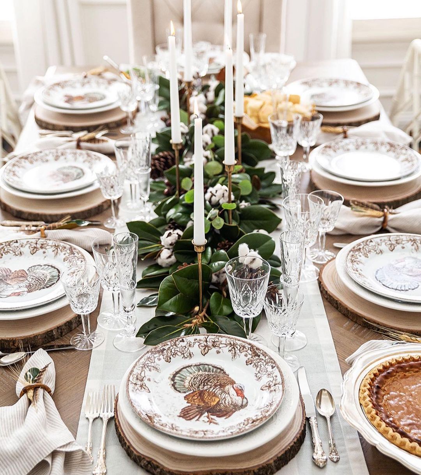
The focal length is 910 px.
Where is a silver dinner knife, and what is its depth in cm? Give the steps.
Position in the image: (311, 418)
Endpoints: (300, 366), (322, 467)
Size in pixels = √((322 − 300)² + (467 − 366)²) = 103 px
Real size ≈ 17.5 cm
Depth = focal length × real size / size in pixels = 910 × 17.5 / 103 = 154.6 cm
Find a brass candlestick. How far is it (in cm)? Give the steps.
Position in the image: (200, 252)
Endpoints: (199, 244), (200, 312)
Size in pixels = √((200 − 199)² + (312 − 244)²) = 68 px
Real size ≈ 12.5 cm
Depth = focal length × real size / size in pixels = 910 × 12.5 / 68 = 167.3 cm
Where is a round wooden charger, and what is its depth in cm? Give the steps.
Position in the image: (78, 120)
Endpoints: (35, 120), (126, 120)
Size in pixels = 126 − 35 = 91 px
Real size ≈ 28.5 cm
Depth = focal length × real size / size in pixels = 910 × 28.5 / 91 = 285.0 cm
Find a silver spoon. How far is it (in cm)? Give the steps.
Position in the image: (328, 413)
Endpoints: (322, 389), (335, 461)
Size in pixels = √((335 − 322)² + (461 − 389)²) = 73 px
Real size ≈ 12.6 cm
Depth = focal length × real size / size in pixels = 910 × 12.6 / 73 = 157.1 cm
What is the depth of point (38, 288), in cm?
186.4
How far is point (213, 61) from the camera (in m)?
3.253
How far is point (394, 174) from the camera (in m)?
2.367
